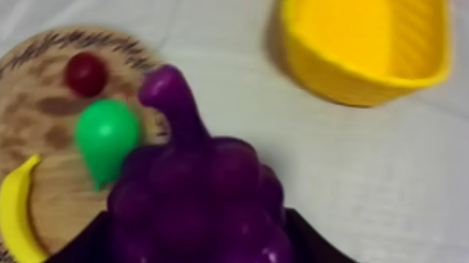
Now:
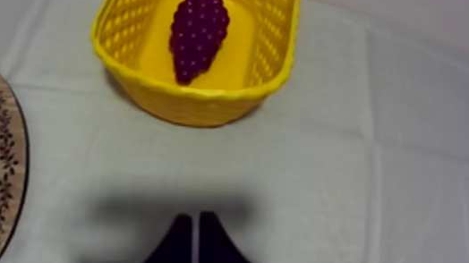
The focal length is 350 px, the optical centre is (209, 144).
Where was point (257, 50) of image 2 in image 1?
[397, 36]
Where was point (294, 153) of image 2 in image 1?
[432, 135]
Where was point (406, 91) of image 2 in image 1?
out of view
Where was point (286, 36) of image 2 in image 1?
[438, 31]
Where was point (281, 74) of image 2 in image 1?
[445, 70]
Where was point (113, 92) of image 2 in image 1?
[273, 70]
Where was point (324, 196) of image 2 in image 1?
[454, 175]
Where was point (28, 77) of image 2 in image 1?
[178, 50]
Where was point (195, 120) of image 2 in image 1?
[362, 102]
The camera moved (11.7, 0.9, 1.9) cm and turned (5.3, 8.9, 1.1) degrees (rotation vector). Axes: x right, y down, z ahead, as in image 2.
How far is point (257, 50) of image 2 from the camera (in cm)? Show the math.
Same point in image 1: (397, 36)
Lens distortion: too large to triangulate
Estimated depth ≈ 40.4 cm
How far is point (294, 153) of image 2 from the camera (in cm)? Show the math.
Same point in image 1: (432, 135)
Lens distortion: too large to triangulate
Estimated depth ≈ 37.7 cm
